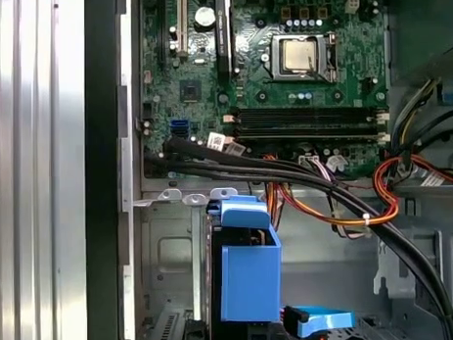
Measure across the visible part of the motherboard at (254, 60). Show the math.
True span ≈ 24.2 cm
Endpoints: (142, 60), (384, 60)
Span in pixels = 384 − 142 = 242 px
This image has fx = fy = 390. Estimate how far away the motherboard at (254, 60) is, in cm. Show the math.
Distance = focal length × true span / span in pixels = 390 × 24.2 / 242 = 39.0 cm
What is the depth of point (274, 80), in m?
0.38
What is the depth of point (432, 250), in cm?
32.5
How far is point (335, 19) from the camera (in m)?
0.39
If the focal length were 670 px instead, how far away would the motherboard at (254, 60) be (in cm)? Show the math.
Distance = focal length × true span / span in pixels = 670 × 24.2 / 242 = 67.0 cm
